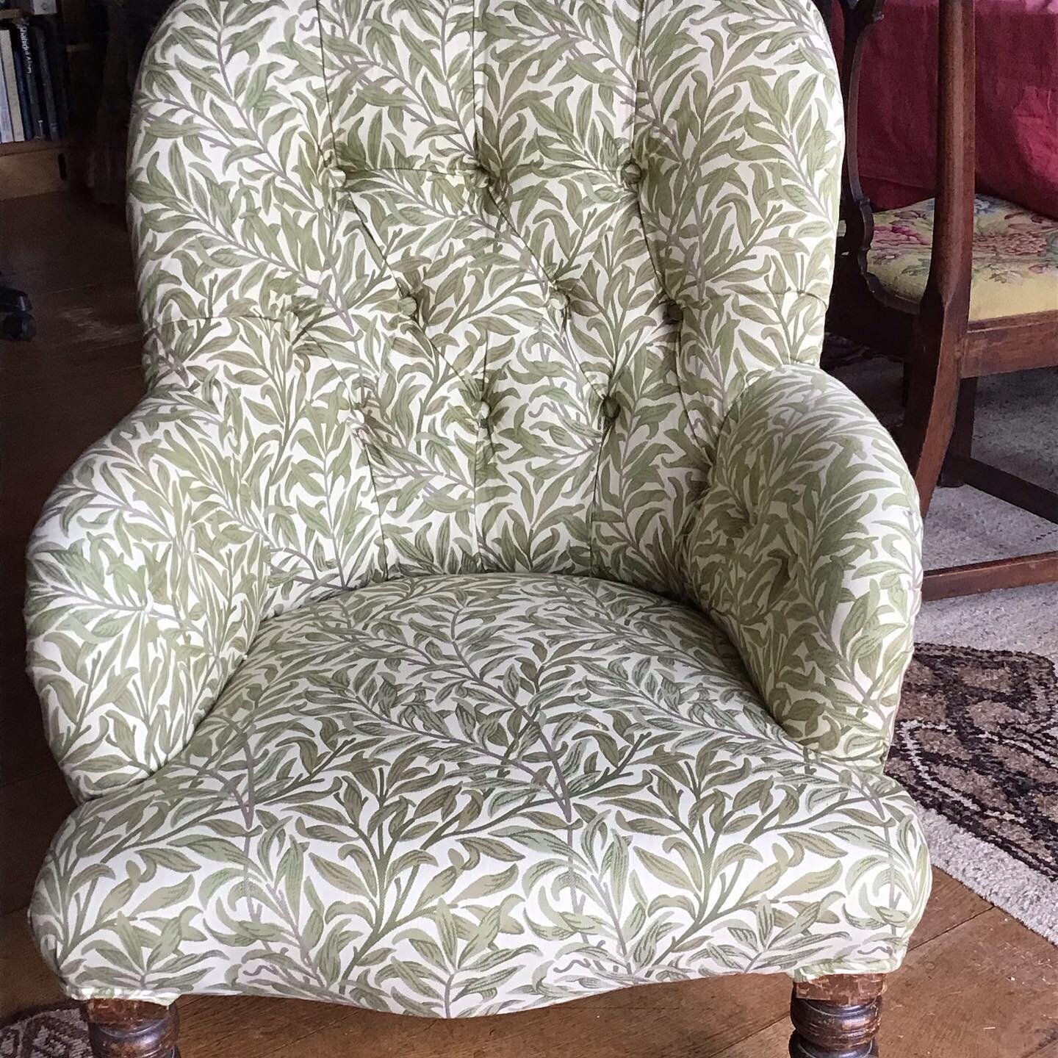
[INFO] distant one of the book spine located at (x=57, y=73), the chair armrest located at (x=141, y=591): The book spine
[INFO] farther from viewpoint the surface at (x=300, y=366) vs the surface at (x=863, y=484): The surface at (x=300, y=366)
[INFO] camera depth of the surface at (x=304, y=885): 1.20 m
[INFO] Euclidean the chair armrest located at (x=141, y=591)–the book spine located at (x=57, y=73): 2.67 m
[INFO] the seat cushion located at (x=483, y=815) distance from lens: 1.22 m
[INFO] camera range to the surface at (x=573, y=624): 1.38 m
